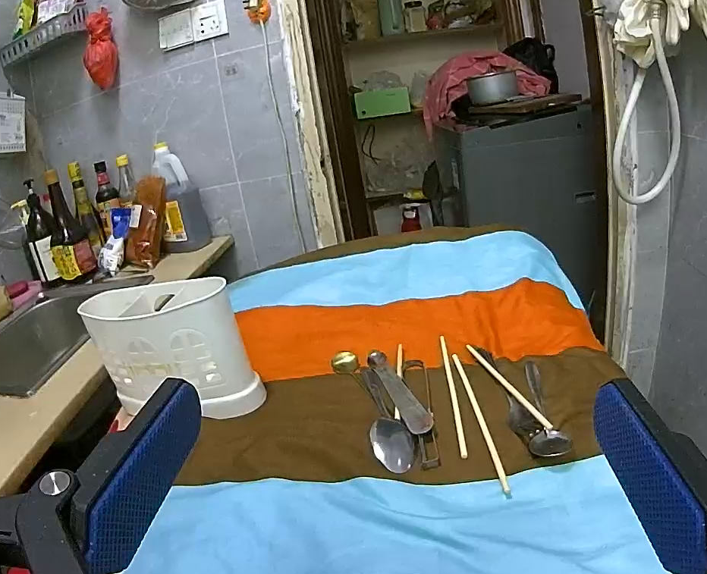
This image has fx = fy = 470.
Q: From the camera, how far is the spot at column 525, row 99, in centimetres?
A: 140.9 centimetres.
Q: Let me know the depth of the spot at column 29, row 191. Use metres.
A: 0.899 metres.
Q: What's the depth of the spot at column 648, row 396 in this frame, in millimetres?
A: 1157 millimetres.
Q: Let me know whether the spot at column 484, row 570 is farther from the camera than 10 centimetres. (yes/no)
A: Yes.
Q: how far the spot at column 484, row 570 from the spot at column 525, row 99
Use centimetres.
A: 150.6 centimetres.
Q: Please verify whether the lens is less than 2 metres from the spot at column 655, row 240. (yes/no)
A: Yes.
